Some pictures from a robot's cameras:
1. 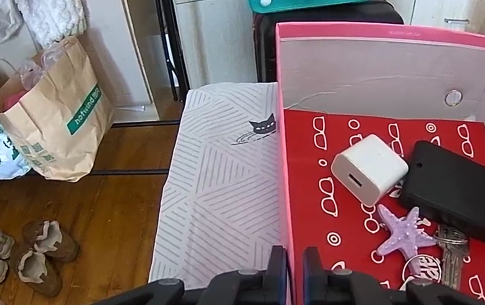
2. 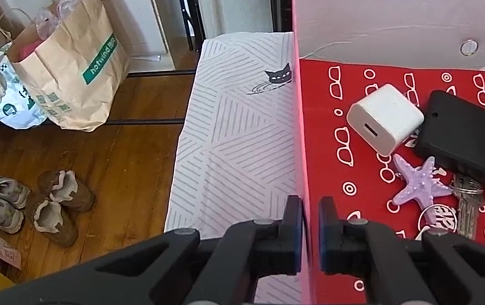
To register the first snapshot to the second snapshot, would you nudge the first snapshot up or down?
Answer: up
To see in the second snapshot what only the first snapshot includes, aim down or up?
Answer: up
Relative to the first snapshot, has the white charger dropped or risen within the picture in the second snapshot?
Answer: risen
